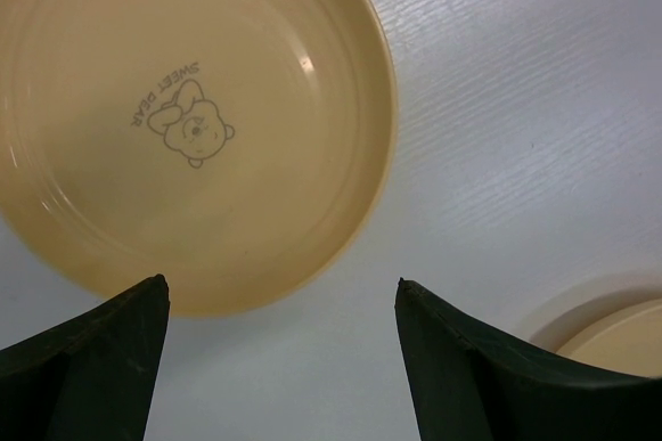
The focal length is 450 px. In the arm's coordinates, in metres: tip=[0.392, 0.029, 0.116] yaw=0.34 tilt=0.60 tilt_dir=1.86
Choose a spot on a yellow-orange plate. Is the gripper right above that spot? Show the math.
Yellow-orange plate: at (177, 132)
Where the gripper would land: (285, 222)
Offset right in the picture: about -0.054 m
Offset up in the picture: about 0.048 m
Picture right, in the arm's axes = (cos(yaw), sin(yaw)) = (cos(0.34), sin(0.34)) = (0.943, 0.333)
Picture up, in the arm's axes = (-sin(yaw), cos(yaw)) = (-0.333, 0.943)
Move = offset right * picture right + offset up * picture up = -0.054 * (0.943, 0.333) + 0.048 * (-0.333, 0.943) = (-0.067, 0.027) m
New position = tip + move = (0.392, 0.029) + (-0.067, 0.027) = (0.325, 0.056) m
Length of the move = sqrt((-0.067)^2 + 0.027^2) = 0.072 m
Lined up (within 0.02 m)? 0.072 >= 0.02, so no
